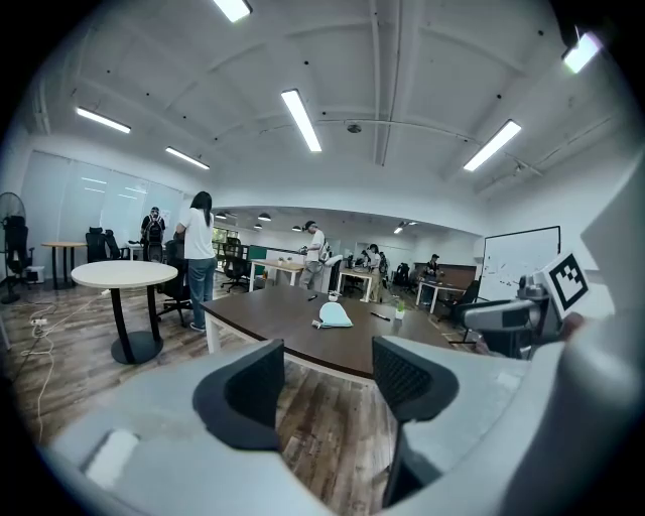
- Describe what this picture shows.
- A fisheye view of a bright open office or workshop with wood-look flooring, where a dark table holding a light teal item stands in front of the gripper and several people are standing or working at desks in the background.
- Find which of the pouch located at x=333, y=315 and the surface at x=284, y=229 lies farther from the camera.
- The surface at x=284, y=229
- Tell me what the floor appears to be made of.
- The floor appears to be made of wood or wood-look planks.
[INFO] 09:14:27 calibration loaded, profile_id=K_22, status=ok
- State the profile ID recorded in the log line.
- The profile ID is K_22.
- Tell me the distance from the viewpoint to the surface at x=377, y=265. Spell it out.
- Twelve feet
- Report the point-to-point distance between the surface at x=447, y=234 and the pouch located at x=333, y=315. Spell it out.
- Sixteen feet
